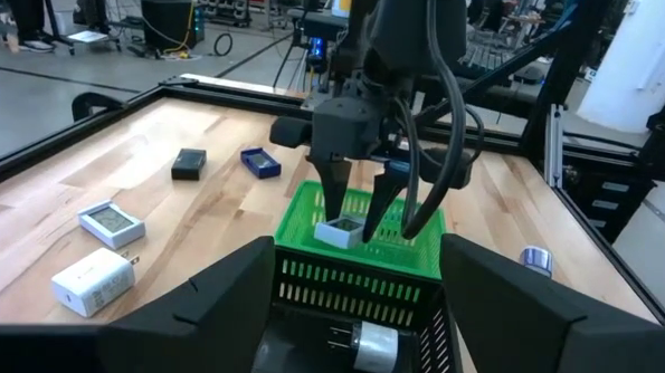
Q: How far is pixel (655, 213) away from pixel (444, 313)? Use centimeters.
A: 274.0
Q: Find the depth of pixel (444, 313). Use centimeters.
A: 26.5
Q: Checking: how far is pixel (655, 213) from my camera right now? Use centimeters.
A: 223.5
Q: Which sits in front relative to the camera, pixel (590, 208) or pixel (41, 103)?
A: pixel (590, 208)
Q: From this vantage point, how far off is pixel (545, 363)? Use centimeters.
A: 6.3
